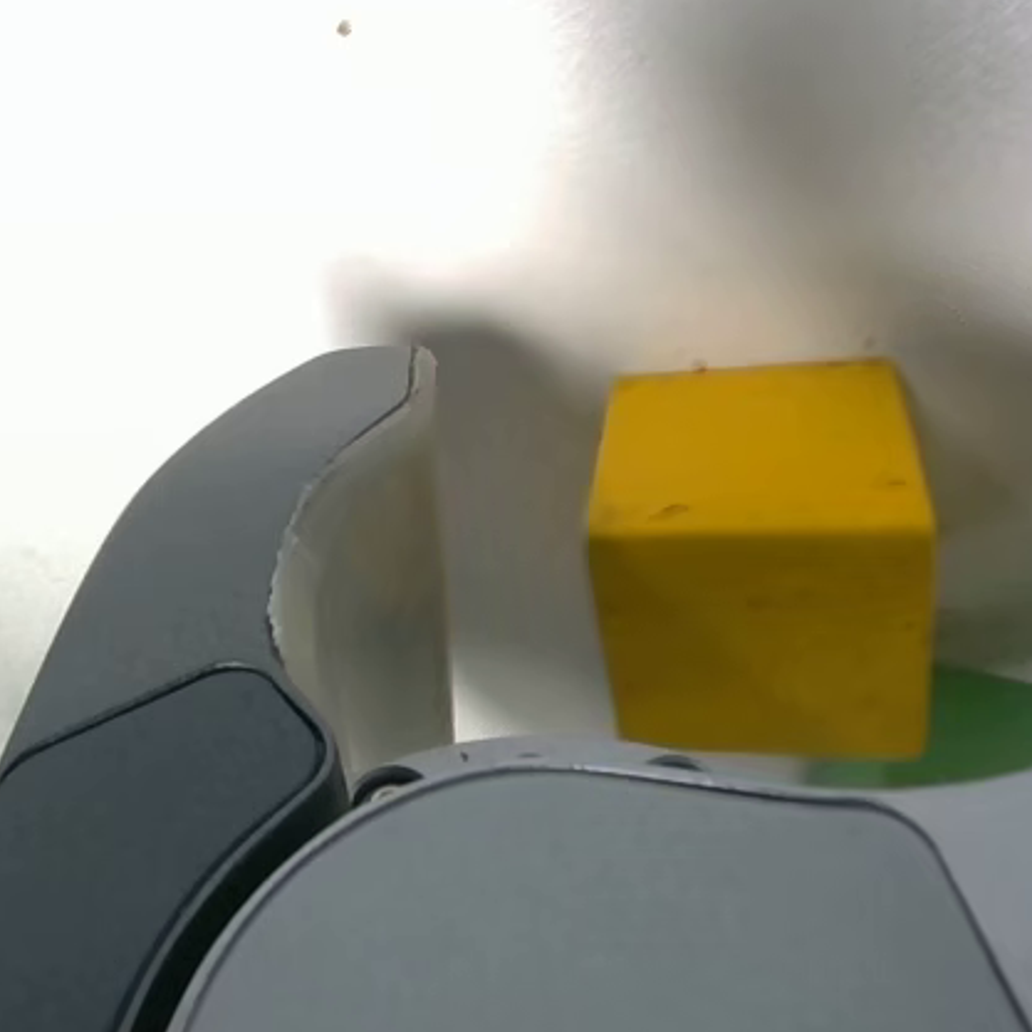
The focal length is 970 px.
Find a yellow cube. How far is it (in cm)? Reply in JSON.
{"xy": [765, 558], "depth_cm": 11.7}
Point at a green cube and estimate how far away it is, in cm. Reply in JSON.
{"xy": [963, 718], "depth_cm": 16.0}
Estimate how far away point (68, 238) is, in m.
0.164
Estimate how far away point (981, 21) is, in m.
0.114
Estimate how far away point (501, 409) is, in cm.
16.1
